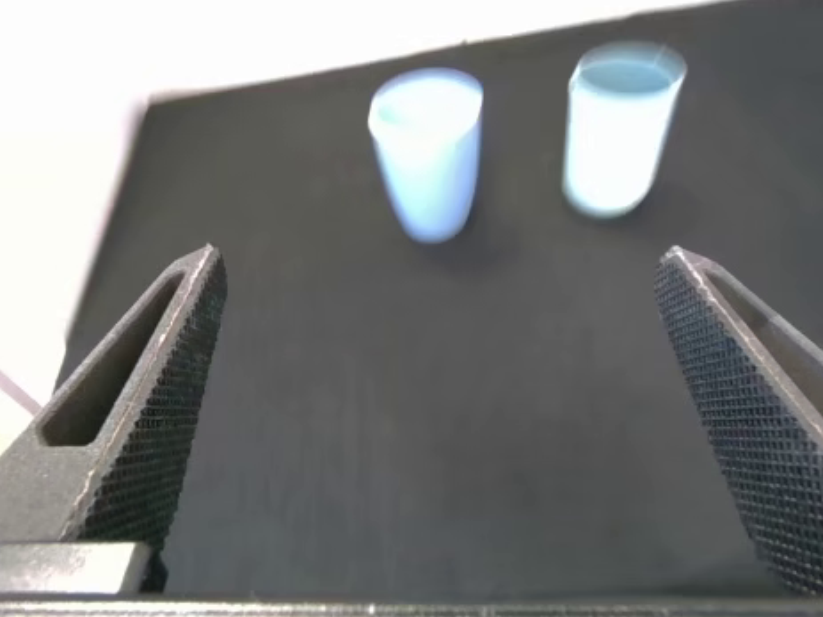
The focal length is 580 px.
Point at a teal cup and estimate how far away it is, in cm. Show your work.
Position in the image: (623, 128)
Opposite edges: (567, 113), (664, 141)
Apparent span = √((664 - 567)² + (141 - 113)²) = 101 px
Actual span ≈ 7.1 cm
Depth = focal length × actual span / apparent span = 580 × 7.1 / 101 = 40.8 cm
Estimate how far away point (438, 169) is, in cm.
40.0
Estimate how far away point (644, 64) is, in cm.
41.3
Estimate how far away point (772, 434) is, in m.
0.085
